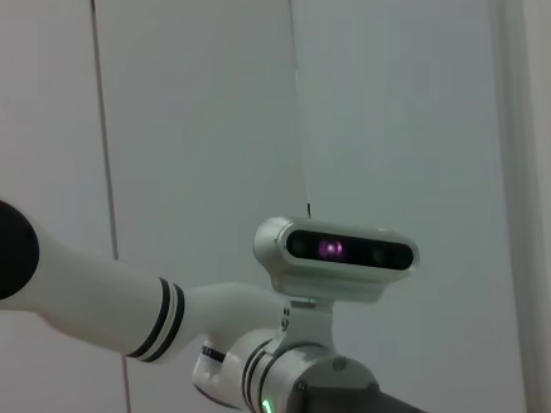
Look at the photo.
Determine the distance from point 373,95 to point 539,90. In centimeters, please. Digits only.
31.8

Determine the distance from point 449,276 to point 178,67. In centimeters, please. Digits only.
66.6

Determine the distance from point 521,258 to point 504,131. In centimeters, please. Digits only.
24.4

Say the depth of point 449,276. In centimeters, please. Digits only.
144.4

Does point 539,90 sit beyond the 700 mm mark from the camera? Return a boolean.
true

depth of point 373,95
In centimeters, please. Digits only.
146.1

